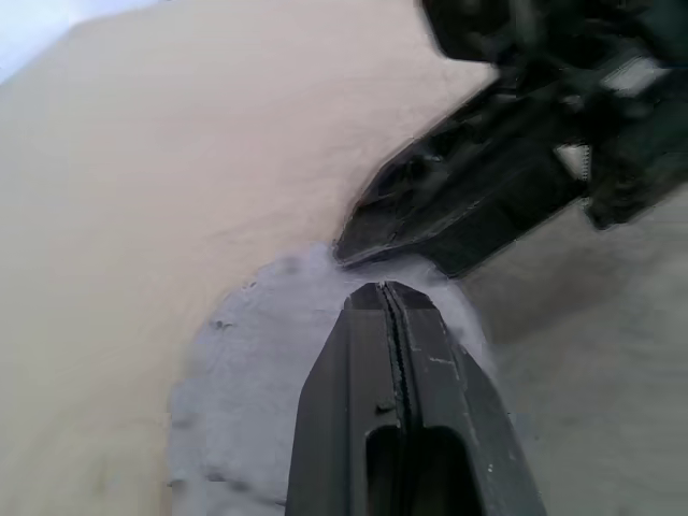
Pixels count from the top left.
Prompt: Say the depth of the surface at (461, 323). Spell it out.
Response: One hundred twenty millimetres

Prompt: closer one? the surface at (608, 29) / the surface at (586, 189)
Response: The surface at (608, 29)

Prompt: Depth reading at the surface at (512, 433)? Spell it out.
Response: Sixty-one millimetres

Prompt: Estimate the distance that separates the surface at (461, 323) and the surface at (639, 48). Spell it out.
Response: Seventy-six millimetres

Prompt: the depth at the surface at (475, 149)? Spell it out.
Response: One hundred four millimetres

